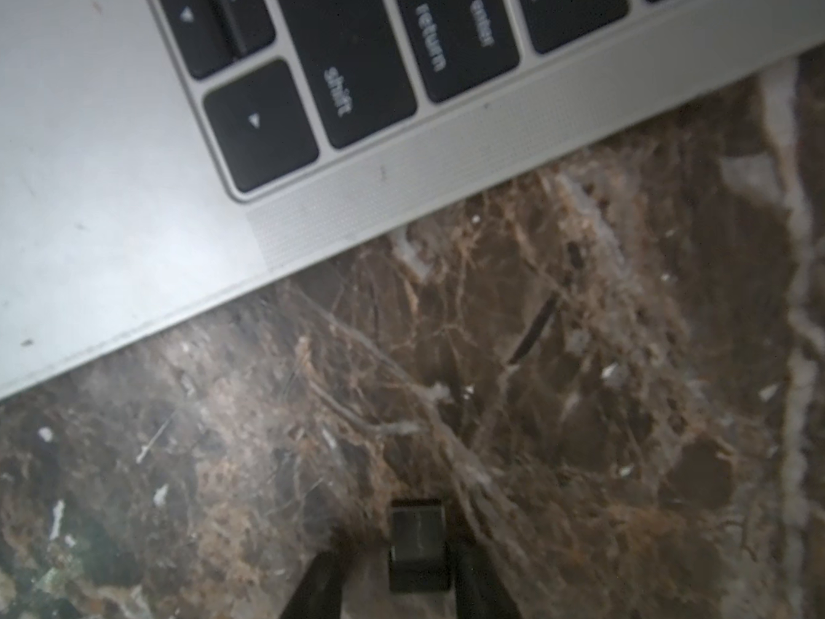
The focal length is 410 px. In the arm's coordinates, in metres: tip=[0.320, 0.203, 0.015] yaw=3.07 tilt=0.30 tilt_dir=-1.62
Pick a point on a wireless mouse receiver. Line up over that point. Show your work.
Wireless mouse receiver: at (418, 546)
Going straight down, the gripper lands at: (399, 572)
Gap right in the picture: about 0.004 m
Gap up in the picture: about 0.007 m
Picture right, in the arm's axes = (cos(yaw), sin(yaw)) = (cos(3.07), sin(3.07)) = (-0.997, 0.072)
Picture up, in the arm's axes = (-sin(yaw), cos(yaw)) = (-0.072, -0.997)
Move = gap right * picture right + gap up * picture up = 0.004 * (-0.997, 0.072) + 0.007 * (-0.072, -0.997) = (-0.004, -0.007) m
Goal = tip + move = (0.320, 0.203) + (-0.004, -0.007) = (0.316, 0.196) m
Distance to move = sqrt((-0.004)^2 + (-0.007)^2) = 0.008 m
Lined up before moving (within 0.02 m)? 0.008 < 0.02, so yes
